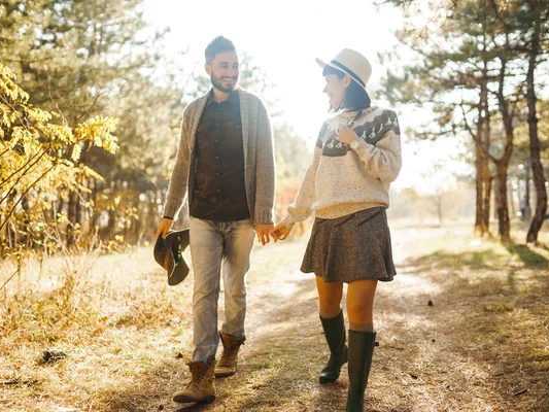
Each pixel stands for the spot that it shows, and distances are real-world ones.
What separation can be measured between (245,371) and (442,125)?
13997 mm

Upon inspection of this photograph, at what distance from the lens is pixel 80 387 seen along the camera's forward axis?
9.64 ft

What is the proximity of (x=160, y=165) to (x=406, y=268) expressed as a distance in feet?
36.9

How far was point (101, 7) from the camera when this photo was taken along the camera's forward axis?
12376 millimetres

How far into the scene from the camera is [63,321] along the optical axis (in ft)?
13.7

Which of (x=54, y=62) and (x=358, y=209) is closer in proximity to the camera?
(x=358, y=209)

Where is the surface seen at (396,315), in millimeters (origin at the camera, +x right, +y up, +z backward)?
(1362, -1230, -5329)

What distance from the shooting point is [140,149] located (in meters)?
15.1

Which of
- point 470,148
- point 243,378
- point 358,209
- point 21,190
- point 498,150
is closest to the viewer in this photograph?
point 358,209

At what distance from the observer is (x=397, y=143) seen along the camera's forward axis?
2659 millimetres

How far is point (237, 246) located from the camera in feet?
10.4

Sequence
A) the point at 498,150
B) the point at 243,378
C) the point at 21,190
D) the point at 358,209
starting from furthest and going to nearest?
the point at 498,150 → the point at 21,190 → the point at 243,378 → the point at 358,209

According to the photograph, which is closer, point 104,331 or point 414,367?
point 414,367

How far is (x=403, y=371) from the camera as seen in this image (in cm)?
336

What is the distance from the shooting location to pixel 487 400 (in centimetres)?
278

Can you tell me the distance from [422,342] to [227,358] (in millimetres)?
1839

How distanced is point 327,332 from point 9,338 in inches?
96.7

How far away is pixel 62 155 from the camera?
3.70 metres

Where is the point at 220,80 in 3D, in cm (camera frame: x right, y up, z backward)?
(-35, 83, -313)

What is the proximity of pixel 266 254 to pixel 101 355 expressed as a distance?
33.3 ft

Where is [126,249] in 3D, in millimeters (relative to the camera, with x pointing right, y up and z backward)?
(-2196, -648, -6990)

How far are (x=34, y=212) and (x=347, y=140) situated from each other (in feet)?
11.3

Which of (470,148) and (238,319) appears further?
(470,148)
